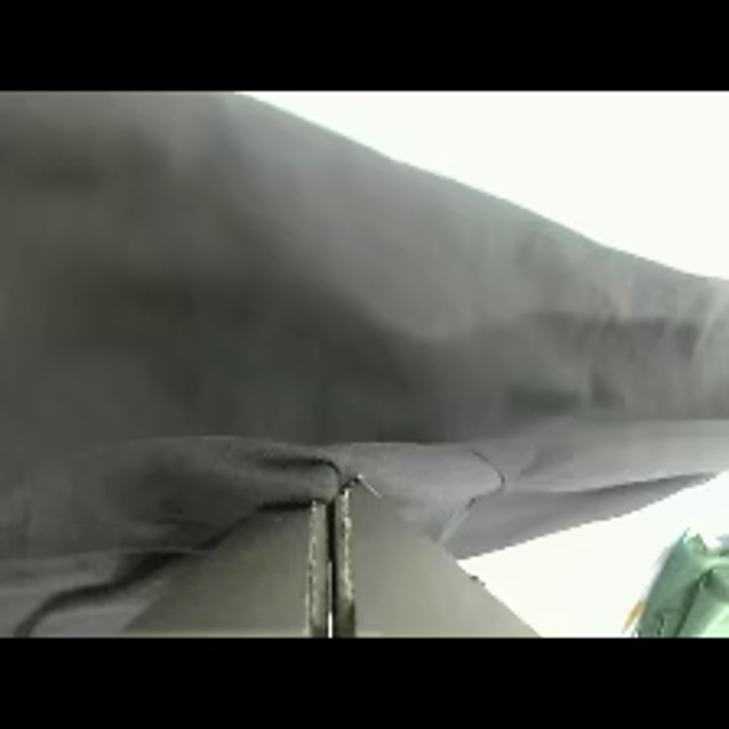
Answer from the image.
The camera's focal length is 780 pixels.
The point at (x=427, y=125) sits 281 mm from the camera.
The distance from the camera to the point at (x=470, y=148) comes out to 301 mm.
The vector from the point at (x=470, y=148) to the point at (x=427, y=125) has a length of 28 mm.
